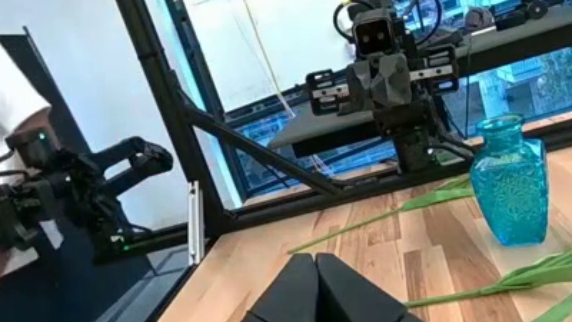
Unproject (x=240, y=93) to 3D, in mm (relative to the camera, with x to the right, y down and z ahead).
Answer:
(-318, -465, 3294)

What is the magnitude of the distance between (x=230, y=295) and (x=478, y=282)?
294 mm

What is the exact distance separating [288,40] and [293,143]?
210.3cm

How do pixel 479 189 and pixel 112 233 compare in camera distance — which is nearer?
pixel 479 189

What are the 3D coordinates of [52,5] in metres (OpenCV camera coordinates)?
(-1.486, -0.985, 2.971)

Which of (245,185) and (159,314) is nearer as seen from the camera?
(159,314)

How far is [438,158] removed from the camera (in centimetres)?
75.9

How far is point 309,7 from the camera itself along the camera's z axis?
3.103 metres

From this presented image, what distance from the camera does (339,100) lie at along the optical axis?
0.617m

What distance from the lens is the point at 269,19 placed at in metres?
3.158

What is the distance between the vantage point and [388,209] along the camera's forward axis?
687 mm

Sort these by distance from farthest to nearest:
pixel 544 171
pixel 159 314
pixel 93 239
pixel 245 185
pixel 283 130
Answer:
pixel 245 185 → pixel 283 130 → pixel 93 239 → pixel 159 314 → pixel 544 171

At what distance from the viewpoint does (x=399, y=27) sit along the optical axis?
0.606 m

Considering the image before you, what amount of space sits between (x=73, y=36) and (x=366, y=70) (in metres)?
3.020

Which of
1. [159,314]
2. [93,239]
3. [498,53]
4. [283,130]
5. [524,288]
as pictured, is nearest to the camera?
[524,288]

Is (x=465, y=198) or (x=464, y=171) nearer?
(x=465, y=198)

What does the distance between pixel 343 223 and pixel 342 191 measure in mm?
101

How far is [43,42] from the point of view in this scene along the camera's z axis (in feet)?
9.299

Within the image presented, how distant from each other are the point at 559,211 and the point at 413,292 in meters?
0.202

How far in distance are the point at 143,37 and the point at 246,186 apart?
112.05 inches

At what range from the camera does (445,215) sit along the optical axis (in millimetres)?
607

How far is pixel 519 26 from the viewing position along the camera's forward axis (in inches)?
44.79

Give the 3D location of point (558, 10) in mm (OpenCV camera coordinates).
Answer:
(649, -356, 1144)
